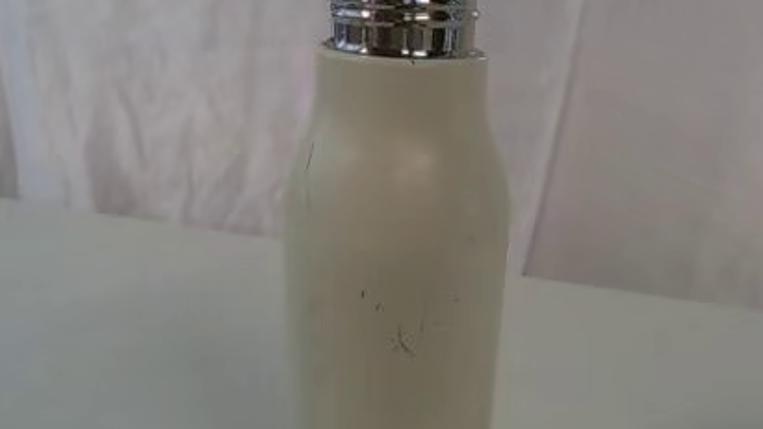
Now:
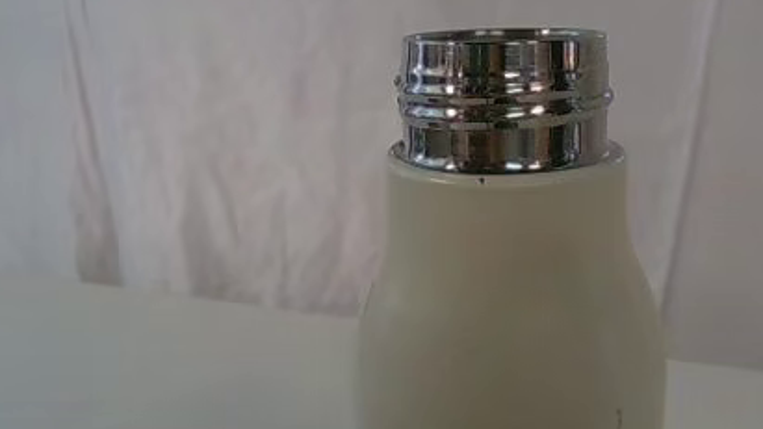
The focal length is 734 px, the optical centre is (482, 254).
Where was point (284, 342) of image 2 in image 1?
[191, 254]
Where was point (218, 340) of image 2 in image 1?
[126, 251]
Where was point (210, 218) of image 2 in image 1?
[116, 140]
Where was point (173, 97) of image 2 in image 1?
[83, 19]
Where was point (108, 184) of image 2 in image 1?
[10, 102]
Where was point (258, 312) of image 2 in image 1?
[165, 229]
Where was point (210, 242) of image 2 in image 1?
[115, 164]
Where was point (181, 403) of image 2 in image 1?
[94, 300]
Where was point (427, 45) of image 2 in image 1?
out of view
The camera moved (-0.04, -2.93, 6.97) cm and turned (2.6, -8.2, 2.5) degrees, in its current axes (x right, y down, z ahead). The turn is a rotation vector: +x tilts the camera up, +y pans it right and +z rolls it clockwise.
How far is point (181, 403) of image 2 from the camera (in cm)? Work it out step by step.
In image 1: (94, 300)
Lens distortion: small
Without the rotation = (94, 300) rotated by (-2.6, 8.2, -2.5) degrees = (221, 343)
Shift in y = 343 − 403 = -60 px
Pixels from centre = 343 − 254 = 89 px
Depth = (focal length × move down − pixels from centre × move ahead) ÷ shift = (734 × (-2.93) − 89 × 6.97) ÷ (-60) = (-2150.62 − 620.33) ÷ (-60) = -2770.95 ÷ (-60) = 46.2 cm
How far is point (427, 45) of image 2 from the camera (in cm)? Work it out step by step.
In image 1: out of view, so can't triangulate
Depth by eye ≈ 12.7 cm
